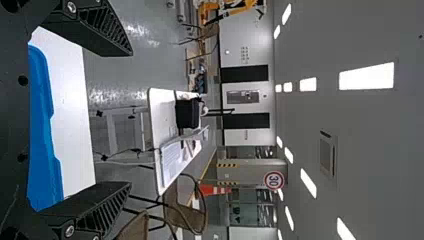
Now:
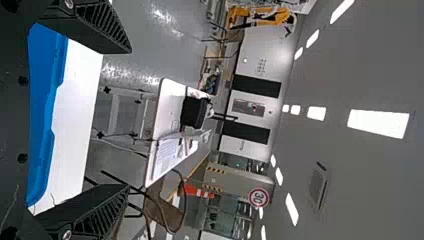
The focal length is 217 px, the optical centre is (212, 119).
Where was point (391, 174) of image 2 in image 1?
[391, 124]
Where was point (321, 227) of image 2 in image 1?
[340, 192]
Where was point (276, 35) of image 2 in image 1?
[250, 20]
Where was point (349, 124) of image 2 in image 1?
[341, 87]
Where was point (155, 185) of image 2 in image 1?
[170, 192]
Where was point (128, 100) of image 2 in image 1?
[122, 118]
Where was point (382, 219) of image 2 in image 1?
[394, 168]
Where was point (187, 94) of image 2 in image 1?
[177, 98]
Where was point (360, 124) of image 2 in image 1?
[351, 84]
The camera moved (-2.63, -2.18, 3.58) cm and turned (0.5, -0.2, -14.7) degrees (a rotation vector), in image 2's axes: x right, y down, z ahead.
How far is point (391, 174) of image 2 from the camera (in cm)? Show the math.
Same point in image 1: (391, 124)
Lens distortion: small
Corrected for the turn = (391, 124) rotated by (-0.5, 0.2, 14.7) degrees = (385, 171)
Disparity in x = 385 - 391 = -6 px, too small to triangulate
Depth ≈ 224.0 cm
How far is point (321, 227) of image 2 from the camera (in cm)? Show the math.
Same point in image 1: (340, 192)
Lens distortion: small
Corrected for the turn = (340, 192) rotated by (-0.5, 0.2, 14.7) degrees = (318, 225)
Disparity in x = 318 - 321 = -3 px, too small to triangulate
Depth ≈ 353.7 cm
